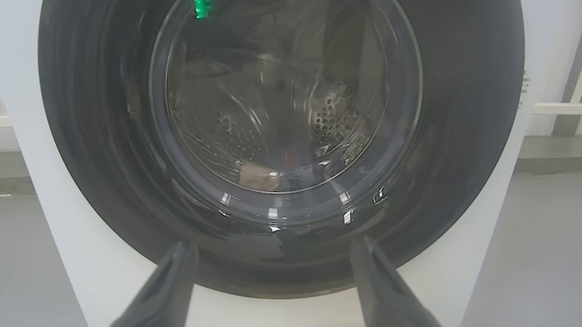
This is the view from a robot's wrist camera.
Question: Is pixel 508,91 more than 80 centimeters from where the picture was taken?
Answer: no

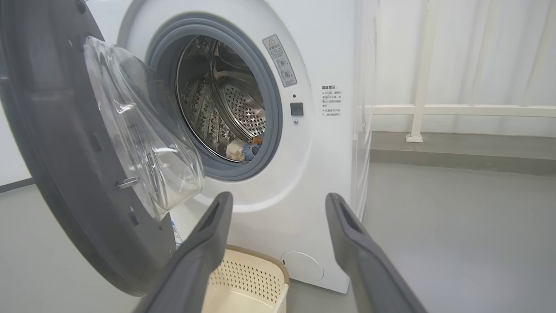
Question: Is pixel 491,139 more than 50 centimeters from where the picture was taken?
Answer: yes

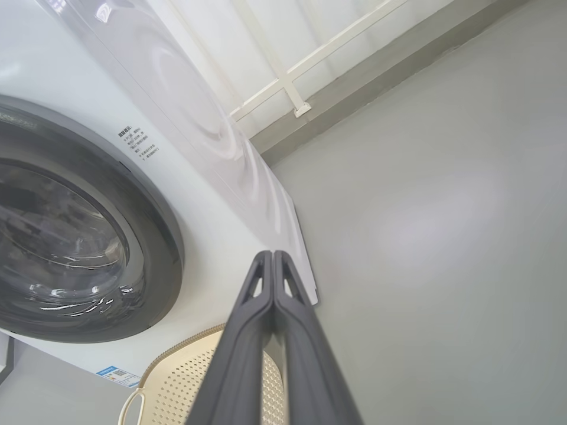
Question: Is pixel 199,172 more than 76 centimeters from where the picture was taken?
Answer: no

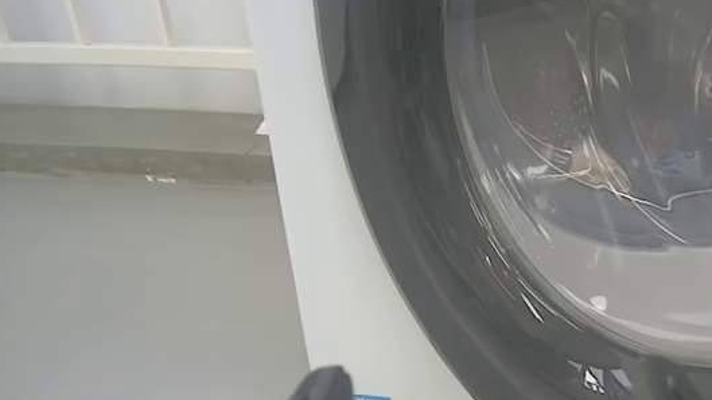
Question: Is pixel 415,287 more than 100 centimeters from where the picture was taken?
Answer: no

